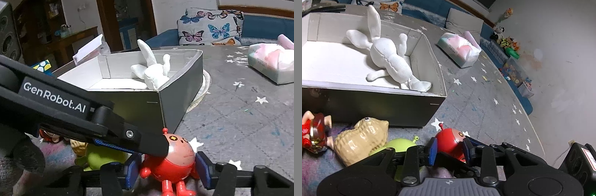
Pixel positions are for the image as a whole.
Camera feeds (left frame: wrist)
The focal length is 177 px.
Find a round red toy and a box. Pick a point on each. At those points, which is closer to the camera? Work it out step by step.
Round red toy: at (168, 162), depth ≈ 13.0 cm
Box: at (180, 82), depth ≈ 22.3 cm
Comparison: 13.0 < 22.3
Closer: round red toy
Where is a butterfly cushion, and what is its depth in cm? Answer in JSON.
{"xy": [211, 27], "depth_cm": 150.7}
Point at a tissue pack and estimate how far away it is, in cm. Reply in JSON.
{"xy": [277, 65], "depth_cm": 29.2}
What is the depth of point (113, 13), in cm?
240.8
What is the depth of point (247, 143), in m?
0.203
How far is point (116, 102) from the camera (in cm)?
21.6
